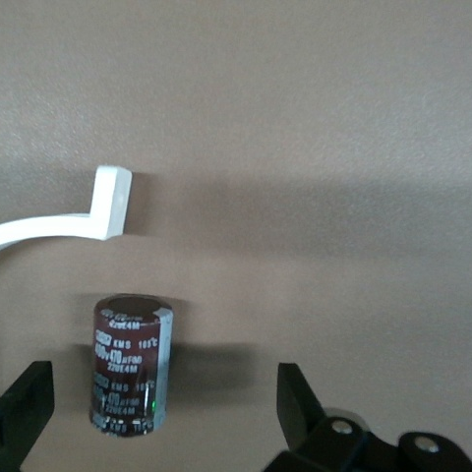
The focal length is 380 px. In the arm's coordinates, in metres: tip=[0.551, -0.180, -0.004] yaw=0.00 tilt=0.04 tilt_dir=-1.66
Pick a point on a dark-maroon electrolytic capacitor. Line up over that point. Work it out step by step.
Dark-maroon electrolytic capacitor: pixel (130, 365)
Going straight down, the gripper lands at: (165, 384)
Offset right in the image ≈ -0.011 m
Offset up in the image ≈ 0.022 m
Image right, in the arm's axes = (cos(yaw), sin(yaw)) = (cos(0.00), sin(0.00)) = (1.000, 0.000)
Image up, in the arm's axes = (-sin(yaw), cos(yaw)) = (0.000, 1.000)
Move = offset right · image right + offset up · image up = -0.011 · (1.000, 0.000) + 0.022 · (0.000, 1.000) = (-0.011, 0.022) m
New position = tip + move = (0.551, -0.180) + (-0.011, 0.022) = (0.540, -0.158) m
Length of the move = √((-0.011)² + 0.022²) = 0.025 m
Lined up before the move (within 0.02 m)? 0.025 ≥ 0.02, so no
